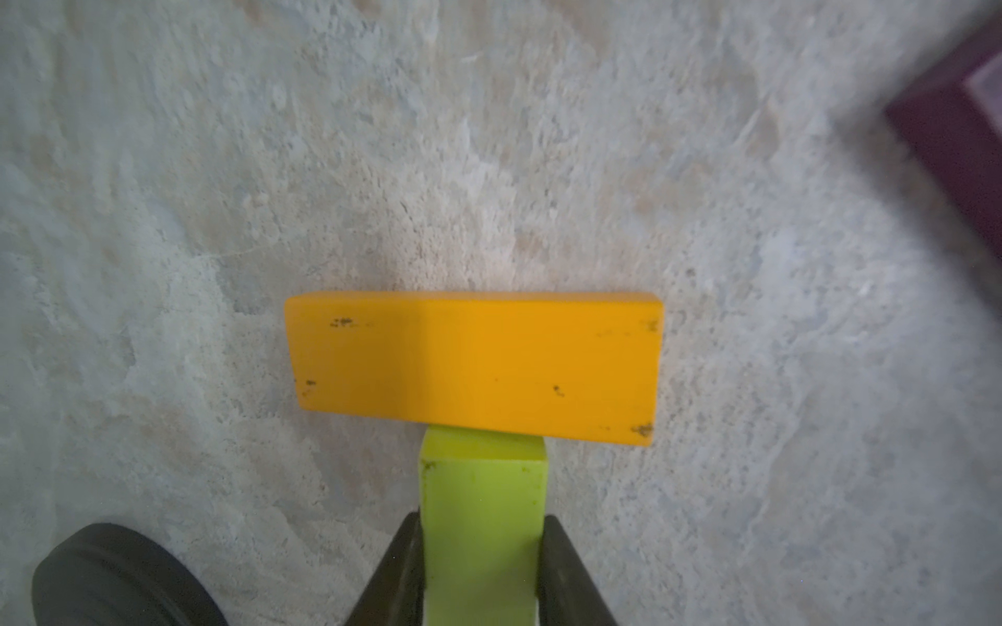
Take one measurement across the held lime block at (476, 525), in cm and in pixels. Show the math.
True span ~ 2.7 cm
Endpoints: (420, 525), (543, 525)
Apparent span = 543 - 420 = 123 px
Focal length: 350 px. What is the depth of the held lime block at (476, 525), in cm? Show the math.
Distance from the camera = focal length * true span / apparent span = 350 * 2.7 / 123 = 7.7 cm
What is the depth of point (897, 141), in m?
0.064
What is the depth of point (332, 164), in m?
0.092
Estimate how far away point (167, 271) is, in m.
0.114
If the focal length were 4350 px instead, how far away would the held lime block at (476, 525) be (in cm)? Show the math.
Distance from the camera = focal length * true span / apparent span = 4350 * 2.7 / 123 = 95.5 cm
